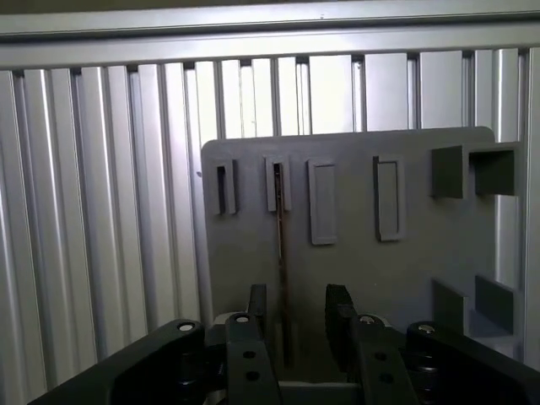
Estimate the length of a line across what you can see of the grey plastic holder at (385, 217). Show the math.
Real span ≈ 20.6 cm
Opposite edges: (209, 263), (494, 249)
Apparent span = √((494 - 209)² + (263 - 249)²) = 285 px
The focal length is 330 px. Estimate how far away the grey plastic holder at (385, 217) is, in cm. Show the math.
Depth = focal length × real span / apparent span = 330 × 20.6 / 285 = 23.9 cm
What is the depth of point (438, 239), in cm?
23.7
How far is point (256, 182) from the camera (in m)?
0.23
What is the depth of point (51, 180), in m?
0.24
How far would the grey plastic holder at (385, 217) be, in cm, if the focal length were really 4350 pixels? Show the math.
Depth = focal length × real span / apparent span = 4350 × 20.6 / 285 = 314.4 cm
